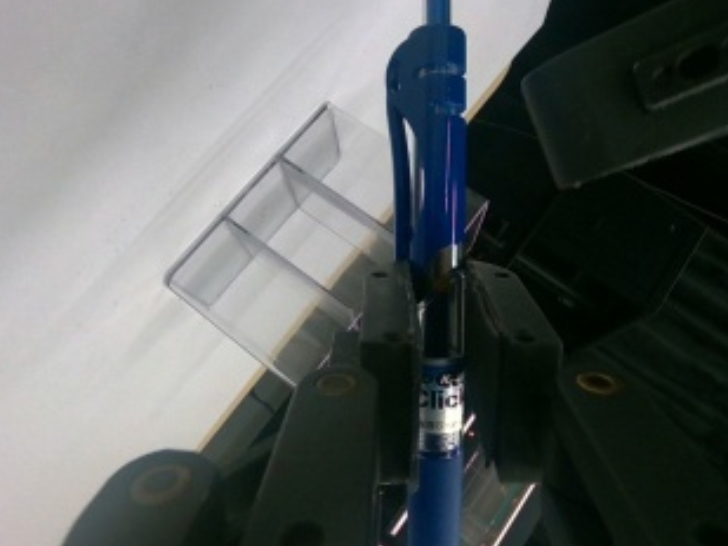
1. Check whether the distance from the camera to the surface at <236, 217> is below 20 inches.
yes
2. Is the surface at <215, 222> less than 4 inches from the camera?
no
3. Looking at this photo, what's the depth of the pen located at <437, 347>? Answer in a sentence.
It's roughly 3.5 inches from the lens.
